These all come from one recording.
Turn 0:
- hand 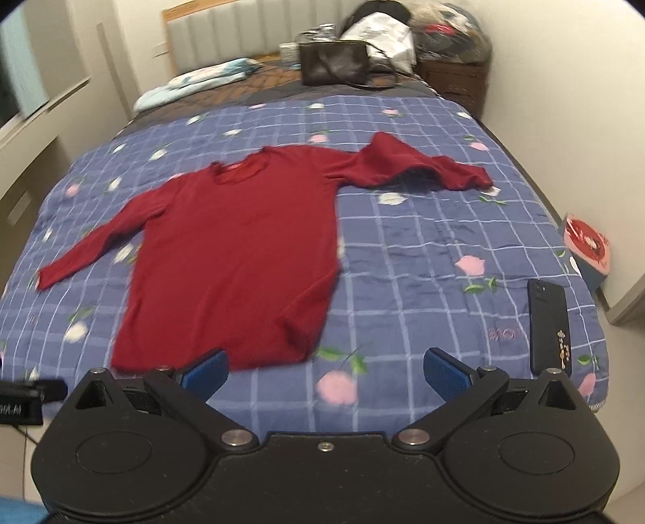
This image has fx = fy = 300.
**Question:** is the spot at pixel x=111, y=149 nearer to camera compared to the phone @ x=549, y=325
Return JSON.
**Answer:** {"estimate": false}

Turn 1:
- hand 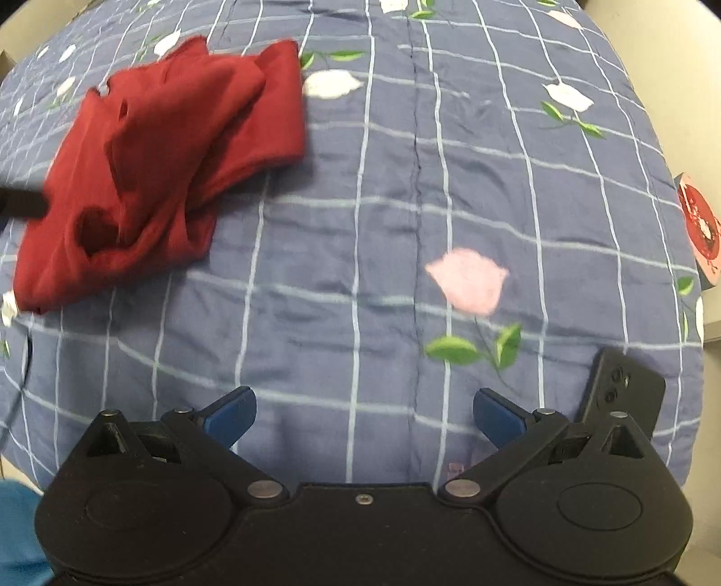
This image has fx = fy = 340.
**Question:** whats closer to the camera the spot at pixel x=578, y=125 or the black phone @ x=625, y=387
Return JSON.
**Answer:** {"estimate": "black phone @ x=625, y=387"}

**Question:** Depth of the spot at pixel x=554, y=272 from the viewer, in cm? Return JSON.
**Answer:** {"estimate_cm": 20.7}

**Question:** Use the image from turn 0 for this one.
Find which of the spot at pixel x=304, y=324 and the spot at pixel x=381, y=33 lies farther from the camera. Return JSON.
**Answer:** {"estimate": "spot at pixel x=381, y=33"}

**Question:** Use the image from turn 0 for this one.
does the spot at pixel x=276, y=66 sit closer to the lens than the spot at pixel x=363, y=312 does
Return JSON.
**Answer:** {"estimate": false}

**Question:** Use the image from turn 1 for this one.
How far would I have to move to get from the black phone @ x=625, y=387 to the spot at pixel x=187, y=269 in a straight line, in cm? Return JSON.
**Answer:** {"estimate_cm": 32.4}

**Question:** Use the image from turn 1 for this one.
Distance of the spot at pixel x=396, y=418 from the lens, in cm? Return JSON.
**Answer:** {"estimate_cm": 19.6}

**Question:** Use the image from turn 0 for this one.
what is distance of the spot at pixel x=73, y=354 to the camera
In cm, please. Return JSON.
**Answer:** {"estimate_cm": 39.9}

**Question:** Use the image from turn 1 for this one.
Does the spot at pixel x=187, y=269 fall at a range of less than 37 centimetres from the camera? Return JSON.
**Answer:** {"estimate": true}

